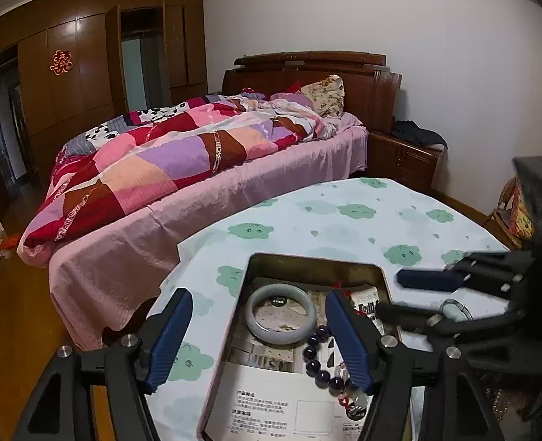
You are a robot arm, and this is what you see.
the spot at pixel (x=367, y=77) observed depth:
1482 millimetres.
depth to the patchwork quilt seen at (x=177, y=163):
798 millimetres.
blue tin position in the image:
Can't see any blue tin.
